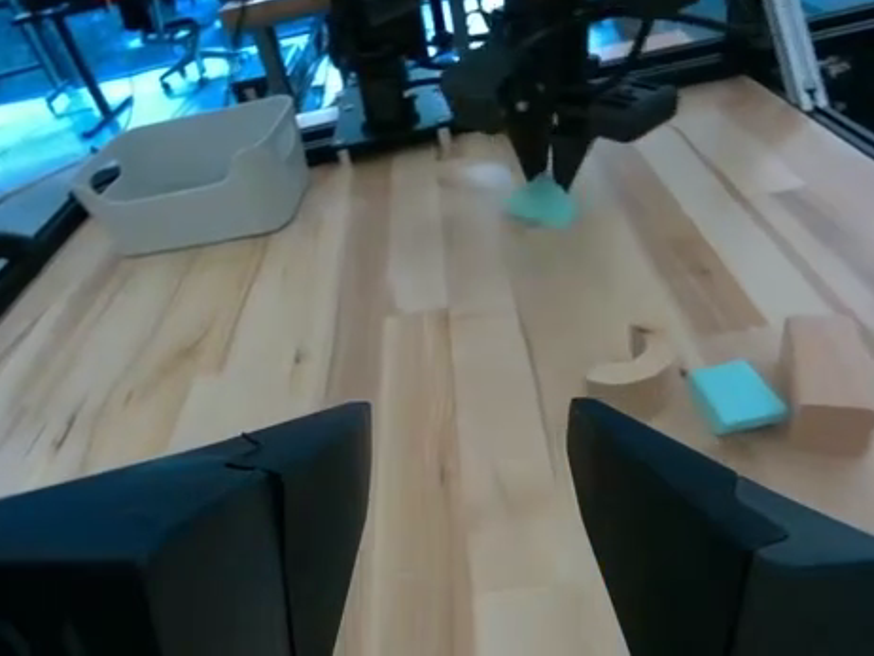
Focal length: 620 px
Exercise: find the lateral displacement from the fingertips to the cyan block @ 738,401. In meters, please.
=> right: 0.142m
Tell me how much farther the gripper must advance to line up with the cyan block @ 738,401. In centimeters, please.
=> 15.8cm
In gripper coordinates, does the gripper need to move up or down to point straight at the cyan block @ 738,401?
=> down
